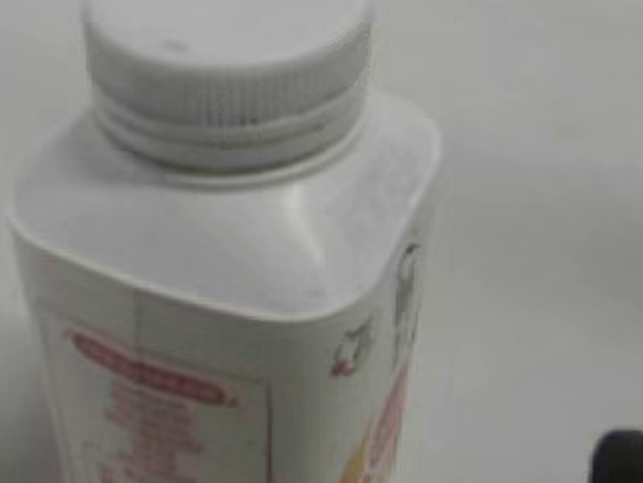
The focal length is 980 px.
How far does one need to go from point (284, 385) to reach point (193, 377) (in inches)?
0.59

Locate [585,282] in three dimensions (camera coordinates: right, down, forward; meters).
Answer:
(0.077, 0.012, 0.293)

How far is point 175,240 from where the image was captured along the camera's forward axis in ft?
0.501

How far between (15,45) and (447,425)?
0.221 m

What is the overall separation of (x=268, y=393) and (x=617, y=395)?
0.454ft

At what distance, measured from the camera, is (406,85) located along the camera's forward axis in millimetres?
358

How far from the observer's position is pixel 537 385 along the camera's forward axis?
0.877 ft

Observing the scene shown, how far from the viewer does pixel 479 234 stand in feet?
1.000

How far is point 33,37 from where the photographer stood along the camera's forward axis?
1.221 feet

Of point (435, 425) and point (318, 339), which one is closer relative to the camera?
point (318, 339)

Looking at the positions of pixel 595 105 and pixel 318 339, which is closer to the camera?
pixel 318 339

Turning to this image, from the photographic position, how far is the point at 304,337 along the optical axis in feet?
0.495

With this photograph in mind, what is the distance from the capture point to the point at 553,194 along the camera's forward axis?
1.048 feet

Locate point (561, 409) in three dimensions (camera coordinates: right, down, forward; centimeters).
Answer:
(6.2, 4.4, 26.2)

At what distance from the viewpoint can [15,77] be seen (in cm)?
35.4

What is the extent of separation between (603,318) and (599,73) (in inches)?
4.69

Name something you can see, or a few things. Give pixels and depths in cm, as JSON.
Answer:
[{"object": "bottle", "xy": [222, 389], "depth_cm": 16.0}]
